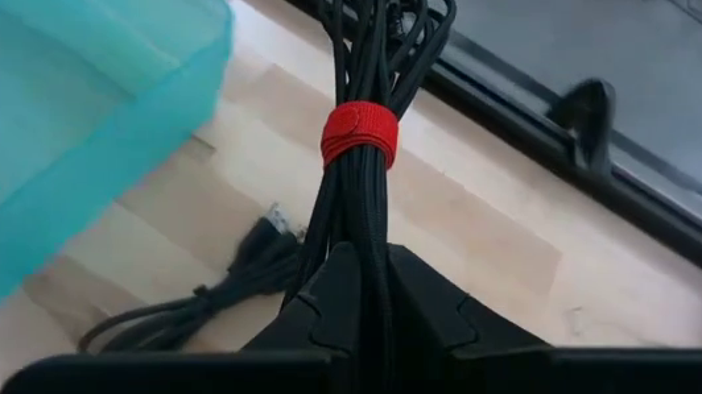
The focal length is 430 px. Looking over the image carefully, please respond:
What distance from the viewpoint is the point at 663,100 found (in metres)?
1.587

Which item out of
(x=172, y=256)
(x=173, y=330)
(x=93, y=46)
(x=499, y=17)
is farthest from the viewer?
(x=499, y=17)

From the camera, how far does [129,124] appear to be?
0.589 ft

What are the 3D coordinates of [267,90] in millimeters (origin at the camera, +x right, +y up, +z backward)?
(-54, 68, -272)

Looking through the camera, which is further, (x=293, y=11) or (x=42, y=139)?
(x=293, y=11)

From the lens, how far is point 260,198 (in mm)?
240

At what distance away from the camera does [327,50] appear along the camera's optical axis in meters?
0.294

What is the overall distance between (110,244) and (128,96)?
0.303ft

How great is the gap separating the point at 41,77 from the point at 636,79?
73.34 inches

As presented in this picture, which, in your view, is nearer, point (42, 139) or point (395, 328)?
point (395, 328)

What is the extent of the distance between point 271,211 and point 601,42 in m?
1.798

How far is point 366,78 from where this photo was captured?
13.2 cm

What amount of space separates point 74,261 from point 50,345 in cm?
3.9

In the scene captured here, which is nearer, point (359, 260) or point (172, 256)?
point (359, 260)

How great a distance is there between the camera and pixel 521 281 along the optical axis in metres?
0.258

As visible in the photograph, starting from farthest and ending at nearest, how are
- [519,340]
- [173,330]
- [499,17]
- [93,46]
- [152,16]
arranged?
1. [499,17]
2. [152,16]
3. [93,46]
4. [173,330]
5. [519,340]

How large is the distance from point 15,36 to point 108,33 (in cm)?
5.1

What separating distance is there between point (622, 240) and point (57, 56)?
377 millimetres

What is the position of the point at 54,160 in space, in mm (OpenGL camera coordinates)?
(-159, 20, -222)

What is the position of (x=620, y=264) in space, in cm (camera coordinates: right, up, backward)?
(17.6, -4.4, -28.3)

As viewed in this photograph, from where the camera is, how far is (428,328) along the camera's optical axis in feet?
0.224

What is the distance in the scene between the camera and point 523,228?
273 mm

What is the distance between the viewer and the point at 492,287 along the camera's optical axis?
0.823 feet
